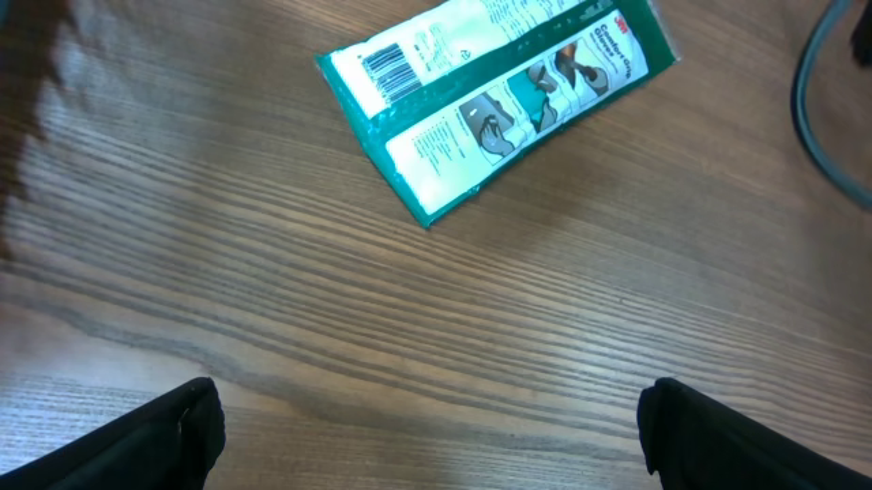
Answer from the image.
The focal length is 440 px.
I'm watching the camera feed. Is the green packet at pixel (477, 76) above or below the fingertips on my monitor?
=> Above
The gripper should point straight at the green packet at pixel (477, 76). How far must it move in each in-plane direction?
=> Right: 3.0 cm / up: 4.1 cm
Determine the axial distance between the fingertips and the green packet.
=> 28.0 cm
